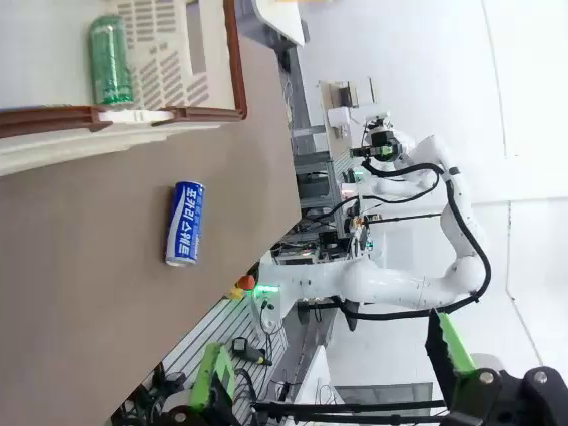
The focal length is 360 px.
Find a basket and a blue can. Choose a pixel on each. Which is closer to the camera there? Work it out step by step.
Basket: pixel (137, 114), depth ≈ 23.8 cm
Blue can: pixel (184, 224), depth ≈ 55.3 cm
Comparison: 23.8 < 55.3
Closer to the camera: basket
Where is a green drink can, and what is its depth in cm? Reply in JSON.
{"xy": [111, 60], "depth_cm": 37.9}
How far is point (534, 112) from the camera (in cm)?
352.2
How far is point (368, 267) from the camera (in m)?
1.081
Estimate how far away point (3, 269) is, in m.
0.280
